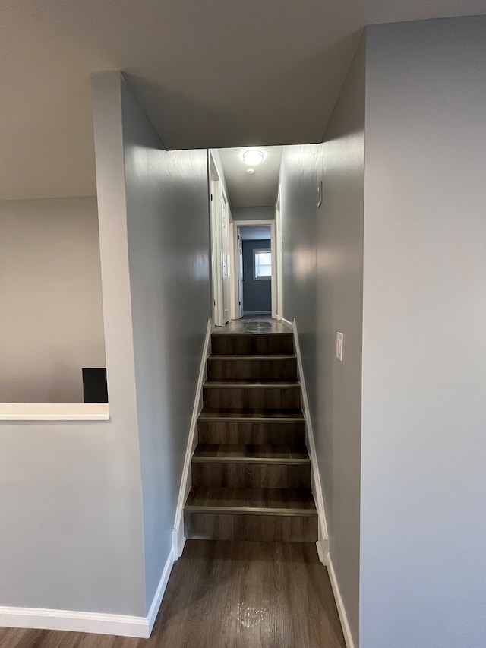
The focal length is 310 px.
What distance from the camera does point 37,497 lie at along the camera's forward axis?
137cm

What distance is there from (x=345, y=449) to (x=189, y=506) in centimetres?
116

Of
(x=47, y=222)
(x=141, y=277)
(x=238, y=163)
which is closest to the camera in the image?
(x=141, y=277)

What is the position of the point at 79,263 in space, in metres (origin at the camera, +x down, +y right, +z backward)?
(-0.52, -1.39, -2.61)

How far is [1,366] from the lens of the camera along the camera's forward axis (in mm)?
2693

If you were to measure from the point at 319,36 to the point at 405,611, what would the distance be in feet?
6.75

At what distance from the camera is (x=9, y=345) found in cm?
267

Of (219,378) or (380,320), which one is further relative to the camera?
(219,378)

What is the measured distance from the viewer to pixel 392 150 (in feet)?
3.43

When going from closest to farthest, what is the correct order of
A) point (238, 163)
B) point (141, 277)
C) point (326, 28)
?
point (326, 28), point (141, 277), point (238, 163)

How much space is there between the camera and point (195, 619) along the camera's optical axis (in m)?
1.42

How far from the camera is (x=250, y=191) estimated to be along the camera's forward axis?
17.0ft

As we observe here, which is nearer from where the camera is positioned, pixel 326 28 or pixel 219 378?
pixel 326 28

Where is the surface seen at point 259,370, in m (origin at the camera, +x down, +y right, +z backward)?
(0.43, 0.15, -2.84)

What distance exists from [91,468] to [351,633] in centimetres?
125

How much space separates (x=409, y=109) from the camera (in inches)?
40.7

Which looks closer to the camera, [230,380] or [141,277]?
[141,277]

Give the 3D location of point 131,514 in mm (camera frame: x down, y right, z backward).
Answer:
(826, -482, -1331)

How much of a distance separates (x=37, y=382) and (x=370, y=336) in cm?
281

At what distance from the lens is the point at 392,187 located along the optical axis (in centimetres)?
104

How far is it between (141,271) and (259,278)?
708 centimetres

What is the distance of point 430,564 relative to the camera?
1110 millimetres

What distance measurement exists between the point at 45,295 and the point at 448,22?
2973mm
